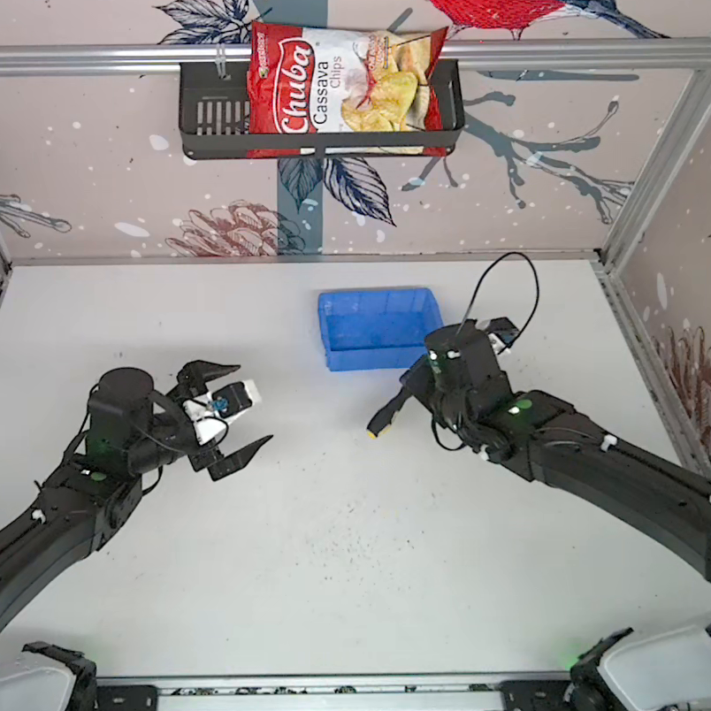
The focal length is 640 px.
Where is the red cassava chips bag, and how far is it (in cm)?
(305, 79), 89.1 cm
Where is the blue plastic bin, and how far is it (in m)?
(363, 331), 1.110 m
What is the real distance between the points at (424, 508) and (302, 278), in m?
0.512
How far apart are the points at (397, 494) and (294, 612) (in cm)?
22.0
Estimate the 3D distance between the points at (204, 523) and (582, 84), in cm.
87.9
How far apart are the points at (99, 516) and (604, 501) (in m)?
0.509
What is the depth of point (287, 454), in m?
0.979
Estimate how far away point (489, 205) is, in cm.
119.7
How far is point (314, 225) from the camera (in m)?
1.227
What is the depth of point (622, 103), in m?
1.032
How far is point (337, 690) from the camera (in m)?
0.779
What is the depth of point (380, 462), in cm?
95.7
